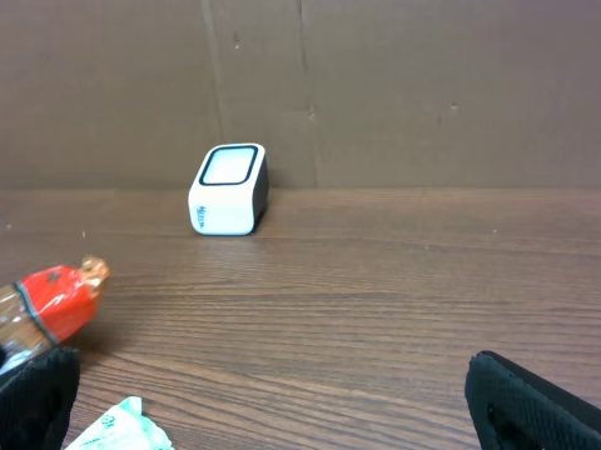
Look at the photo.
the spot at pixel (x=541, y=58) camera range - 50.4 cm.
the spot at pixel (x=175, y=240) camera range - 54.4 cm.
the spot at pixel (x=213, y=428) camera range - 28.3 cm.
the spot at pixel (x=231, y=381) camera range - 31.8 cm.
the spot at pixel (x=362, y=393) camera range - 30.0 cm.
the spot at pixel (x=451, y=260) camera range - 44.1 cm.
